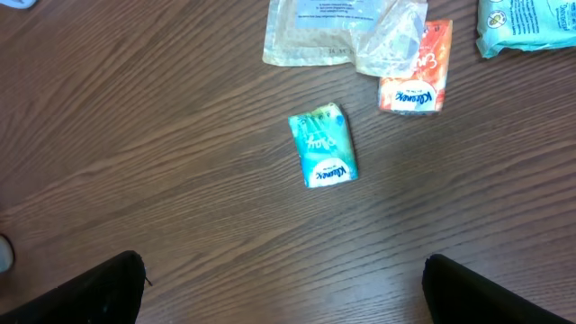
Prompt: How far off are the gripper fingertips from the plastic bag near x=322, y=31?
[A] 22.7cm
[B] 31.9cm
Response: A

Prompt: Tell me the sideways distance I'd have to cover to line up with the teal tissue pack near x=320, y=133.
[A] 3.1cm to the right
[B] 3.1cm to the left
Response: A

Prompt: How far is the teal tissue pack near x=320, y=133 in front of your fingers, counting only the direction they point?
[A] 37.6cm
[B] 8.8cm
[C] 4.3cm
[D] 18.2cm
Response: D

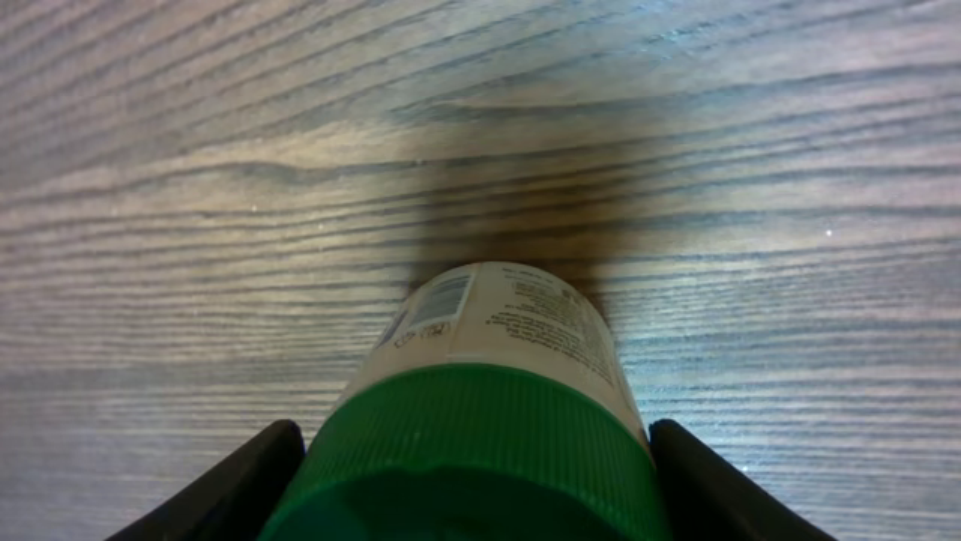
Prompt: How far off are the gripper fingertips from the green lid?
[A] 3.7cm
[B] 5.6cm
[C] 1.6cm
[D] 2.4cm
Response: A

